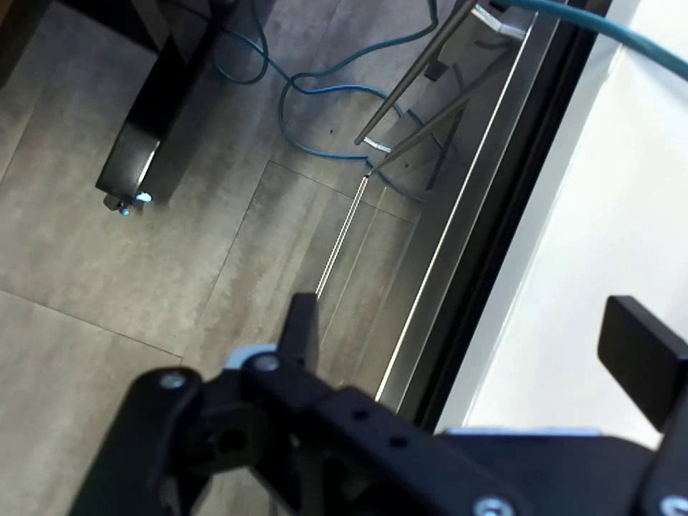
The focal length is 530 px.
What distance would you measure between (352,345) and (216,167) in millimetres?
485

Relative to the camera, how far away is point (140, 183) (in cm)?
98.4

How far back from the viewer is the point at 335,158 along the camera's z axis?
114.6 cm

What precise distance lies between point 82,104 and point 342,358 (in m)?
0.75

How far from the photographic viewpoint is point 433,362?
355 millimetres

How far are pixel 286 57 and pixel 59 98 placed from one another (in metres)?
0.46

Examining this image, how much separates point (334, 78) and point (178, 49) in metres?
0.34

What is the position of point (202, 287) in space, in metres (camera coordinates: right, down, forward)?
(-0.301, 0.063, 1.128)

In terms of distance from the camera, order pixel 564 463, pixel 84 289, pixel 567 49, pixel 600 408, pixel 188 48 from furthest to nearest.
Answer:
1. pixel 84 289
2. pixel 188 48
3. pixel 567 49
4. pixel 600 408
5. pixel 564 463

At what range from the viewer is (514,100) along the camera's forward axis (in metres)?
0.36

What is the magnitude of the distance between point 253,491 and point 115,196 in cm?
68.8

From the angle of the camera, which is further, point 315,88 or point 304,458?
point 315,88

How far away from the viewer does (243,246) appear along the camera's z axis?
113.3 centimetres

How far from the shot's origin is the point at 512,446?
0.09m

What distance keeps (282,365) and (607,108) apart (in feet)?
0.94

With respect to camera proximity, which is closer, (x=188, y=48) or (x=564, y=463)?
(x=564, y=463)

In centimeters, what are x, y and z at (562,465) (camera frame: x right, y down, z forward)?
(3.7, 3.5, 8.7)

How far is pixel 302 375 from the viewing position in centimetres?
11.2

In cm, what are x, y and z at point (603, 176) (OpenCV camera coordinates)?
(15.7, -4.9, 31.5)

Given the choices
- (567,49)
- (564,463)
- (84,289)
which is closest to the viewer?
(564,463)

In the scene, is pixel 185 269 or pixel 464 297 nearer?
pixel 464 297

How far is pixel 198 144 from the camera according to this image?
1.11 m

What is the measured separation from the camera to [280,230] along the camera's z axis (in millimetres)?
1140
